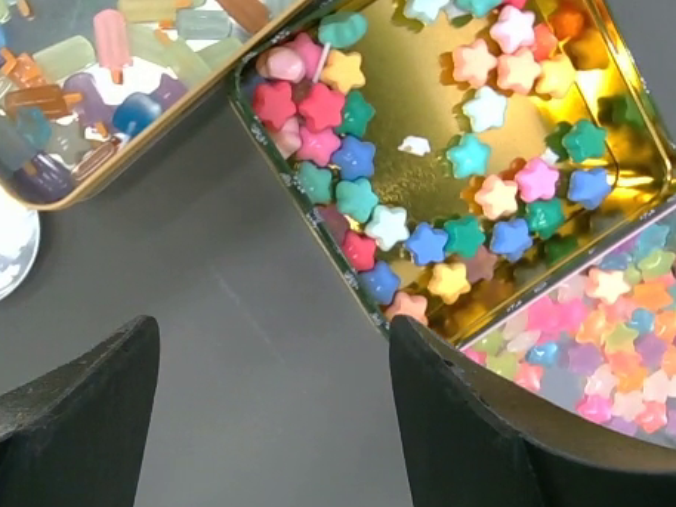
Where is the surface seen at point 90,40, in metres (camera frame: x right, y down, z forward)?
(-0.120, -0.103, 0.270)

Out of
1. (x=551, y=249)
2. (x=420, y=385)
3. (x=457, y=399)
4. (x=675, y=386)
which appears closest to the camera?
(x=457, y=399)

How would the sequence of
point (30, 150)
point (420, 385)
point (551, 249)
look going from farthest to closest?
point (551, 249), point (30, 150), point (420, 385)

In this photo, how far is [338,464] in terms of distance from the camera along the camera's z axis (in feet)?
1.137

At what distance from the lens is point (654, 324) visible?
14.35 inches

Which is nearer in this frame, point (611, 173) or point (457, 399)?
point (457, 399)

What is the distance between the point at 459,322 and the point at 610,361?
4.32 inches

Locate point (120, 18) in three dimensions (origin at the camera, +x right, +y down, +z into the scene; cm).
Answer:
(-10.5, -11.4, 27.1)

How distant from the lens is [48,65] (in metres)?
0.265

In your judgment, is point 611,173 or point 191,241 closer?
point 191,241

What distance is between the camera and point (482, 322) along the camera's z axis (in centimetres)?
30.3

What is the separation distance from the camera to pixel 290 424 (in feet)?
1.101

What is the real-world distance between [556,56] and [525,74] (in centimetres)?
2.4

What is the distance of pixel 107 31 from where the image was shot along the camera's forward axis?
271mm

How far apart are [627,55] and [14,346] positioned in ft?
1.119

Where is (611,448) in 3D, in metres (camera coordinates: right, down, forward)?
(0.033, 0.024, 0.073)

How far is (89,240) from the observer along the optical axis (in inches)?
11.51

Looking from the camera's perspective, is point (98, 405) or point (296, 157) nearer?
point (98, 405)

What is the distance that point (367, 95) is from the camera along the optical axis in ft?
1.000

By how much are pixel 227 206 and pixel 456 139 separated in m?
0.129

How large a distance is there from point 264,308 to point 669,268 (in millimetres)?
239

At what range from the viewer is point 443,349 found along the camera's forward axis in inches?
4.68

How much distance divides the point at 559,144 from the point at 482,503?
0.943ft
